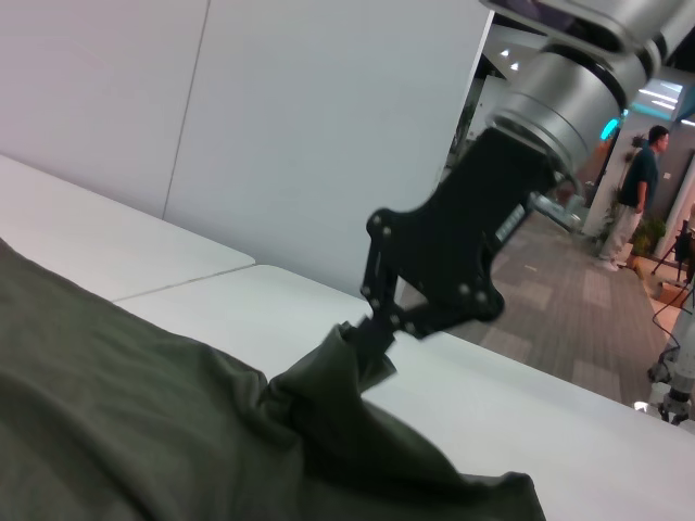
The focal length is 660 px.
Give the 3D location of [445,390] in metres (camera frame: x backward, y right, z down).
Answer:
(-0.666, 0.106, 0.126)

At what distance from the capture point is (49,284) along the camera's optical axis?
64.4 cm

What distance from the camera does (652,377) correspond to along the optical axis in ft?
7.007

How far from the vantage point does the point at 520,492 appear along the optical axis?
1.579 feet

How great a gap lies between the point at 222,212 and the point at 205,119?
135 millimetres

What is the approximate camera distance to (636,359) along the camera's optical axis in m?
3.473

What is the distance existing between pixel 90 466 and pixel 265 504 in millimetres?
105

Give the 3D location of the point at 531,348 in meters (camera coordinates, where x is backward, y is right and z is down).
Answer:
(-3.176, 0.912, 0.403)

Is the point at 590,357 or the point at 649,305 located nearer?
the point at 590,357

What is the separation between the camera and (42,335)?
1.769 ft

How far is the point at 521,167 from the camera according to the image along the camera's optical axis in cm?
33.2

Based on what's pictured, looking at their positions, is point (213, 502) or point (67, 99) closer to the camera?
point (213, 502)

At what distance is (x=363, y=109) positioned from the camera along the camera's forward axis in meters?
0.884

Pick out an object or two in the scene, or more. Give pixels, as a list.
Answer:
- cloth (337, 373)

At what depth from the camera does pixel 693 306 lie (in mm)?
1848

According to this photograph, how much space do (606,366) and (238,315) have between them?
2.922m

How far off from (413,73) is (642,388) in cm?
268.6

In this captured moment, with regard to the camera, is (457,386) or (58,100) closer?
(457,386)
